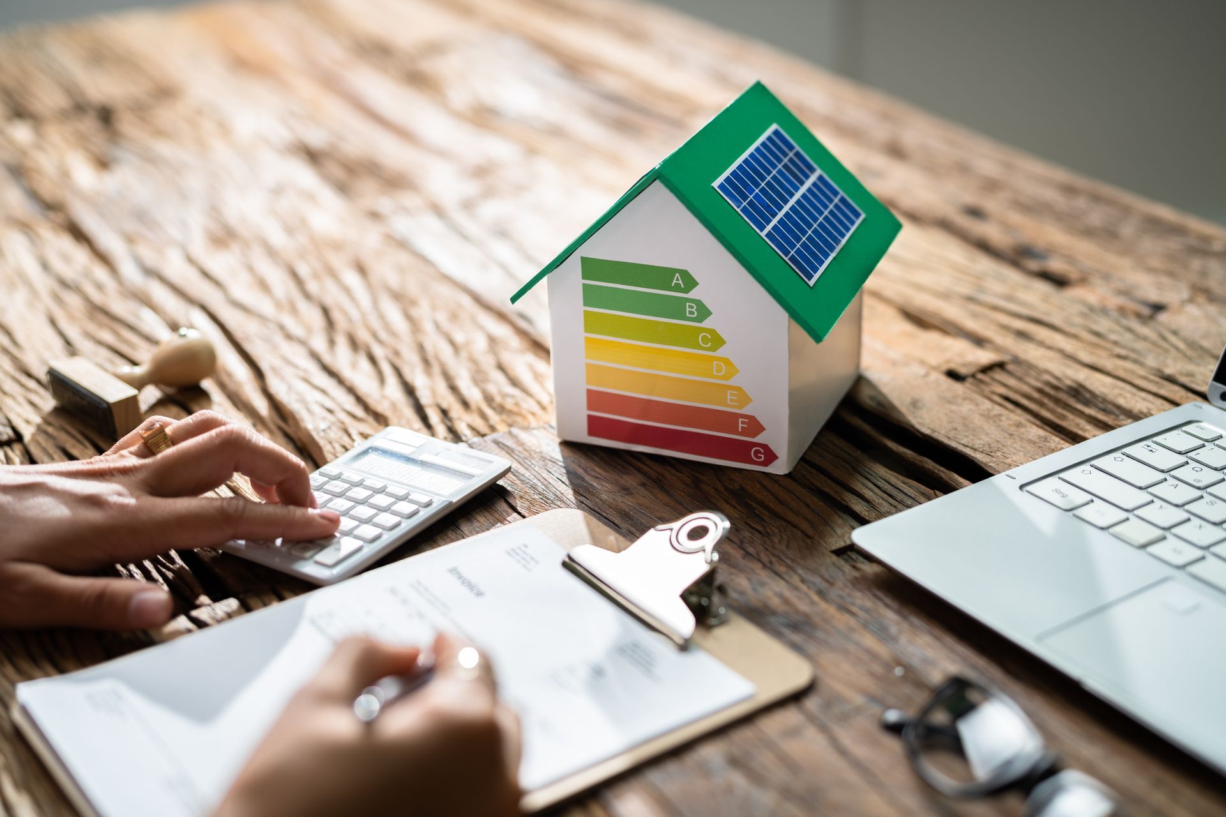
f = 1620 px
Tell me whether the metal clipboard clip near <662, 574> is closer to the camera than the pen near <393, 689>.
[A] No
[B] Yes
[A]
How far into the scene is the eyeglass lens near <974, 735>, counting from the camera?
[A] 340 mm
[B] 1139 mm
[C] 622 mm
[C]
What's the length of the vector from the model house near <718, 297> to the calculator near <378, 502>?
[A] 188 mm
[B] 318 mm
[A]
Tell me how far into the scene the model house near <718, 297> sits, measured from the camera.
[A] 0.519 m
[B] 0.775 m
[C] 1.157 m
[B]
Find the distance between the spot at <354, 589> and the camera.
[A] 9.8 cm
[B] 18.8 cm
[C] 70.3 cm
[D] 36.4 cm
[C]
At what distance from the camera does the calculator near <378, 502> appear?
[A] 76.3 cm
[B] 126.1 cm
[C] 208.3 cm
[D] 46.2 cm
[A]
